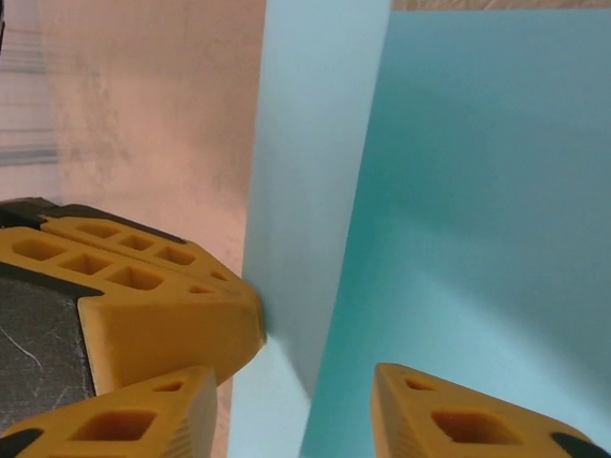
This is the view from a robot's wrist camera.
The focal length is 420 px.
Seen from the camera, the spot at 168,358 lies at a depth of 8.7 cm.
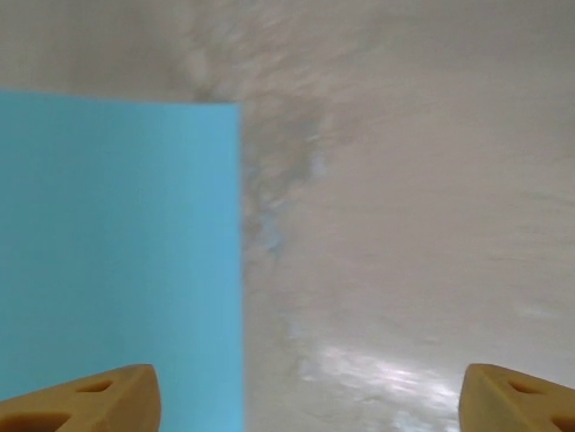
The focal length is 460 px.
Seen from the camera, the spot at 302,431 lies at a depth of 22.6 cm.
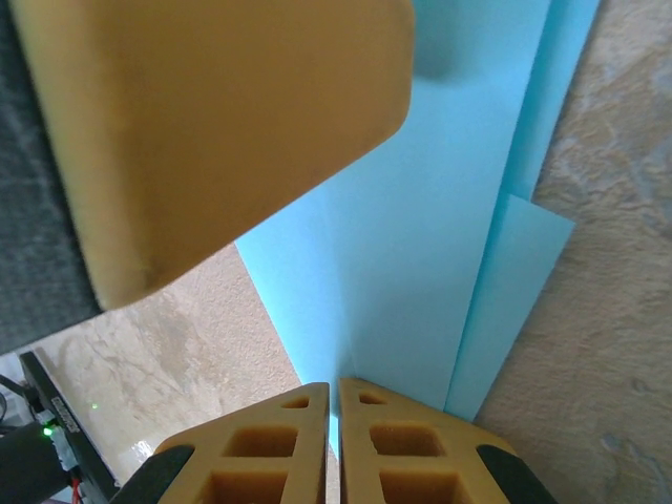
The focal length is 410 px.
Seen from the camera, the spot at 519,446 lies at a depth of 6.8 cm.
